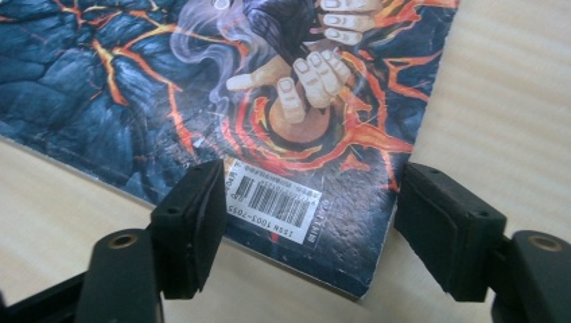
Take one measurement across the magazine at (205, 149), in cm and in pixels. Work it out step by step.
True span ≈ 14.9 cm
Opposite edges: (31, 149), (412, 149)
Apparent span = 412 - 31 = 381 px
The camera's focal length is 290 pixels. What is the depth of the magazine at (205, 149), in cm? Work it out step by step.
Distance from the camera = focal length × true span / apparent span = 290 × 14.9 / 381 = 11.3 cm
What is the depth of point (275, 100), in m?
0.10
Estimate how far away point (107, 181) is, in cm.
11.3
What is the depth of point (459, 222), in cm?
6.5
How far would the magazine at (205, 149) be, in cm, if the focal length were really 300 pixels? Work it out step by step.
Distance from the camera = focal length × true span / apparent span = 300 × 14.9 / 381 = 11.7 cm
